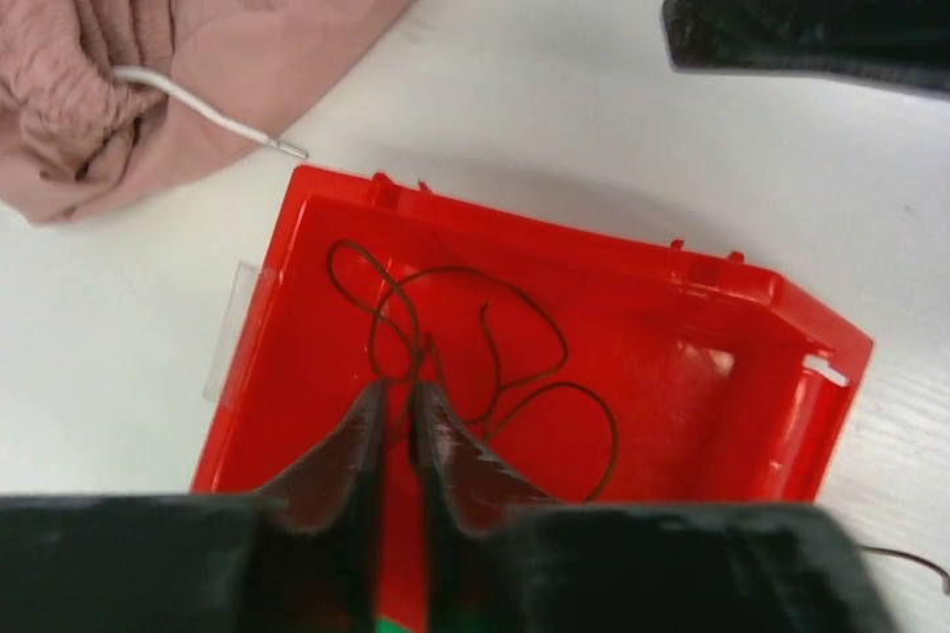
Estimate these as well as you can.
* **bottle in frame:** No.
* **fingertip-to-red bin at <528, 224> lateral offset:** Right 35mm.
